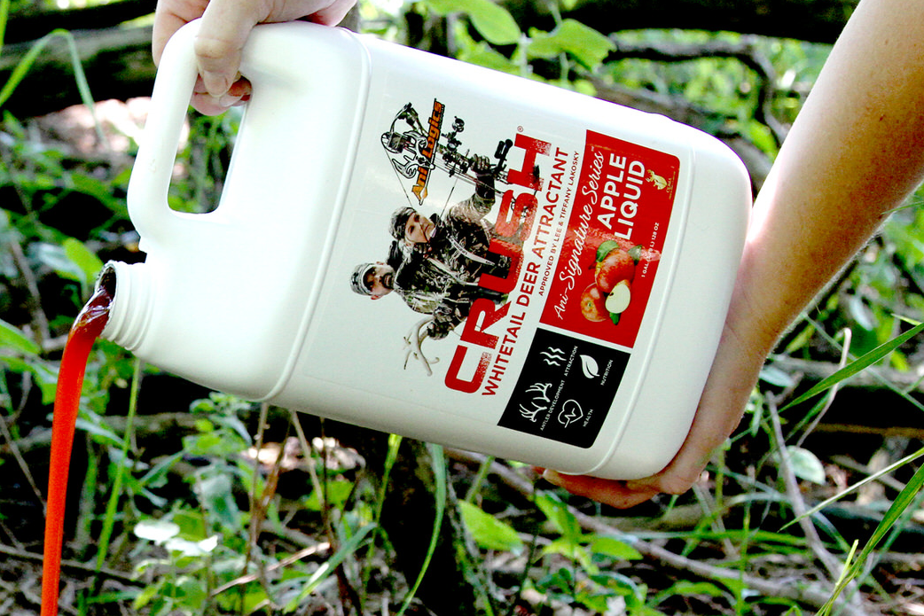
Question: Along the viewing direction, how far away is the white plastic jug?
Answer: The distance from the camera to the white plastic jug comes out to 894 mm.

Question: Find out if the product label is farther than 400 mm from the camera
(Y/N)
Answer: Y

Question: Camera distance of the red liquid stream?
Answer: The image puts the red liquid stream at a depth of 1004 mm.

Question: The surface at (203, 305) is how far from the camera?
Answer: The image puts the surface at (203, 305) at a depth of 914 mm.

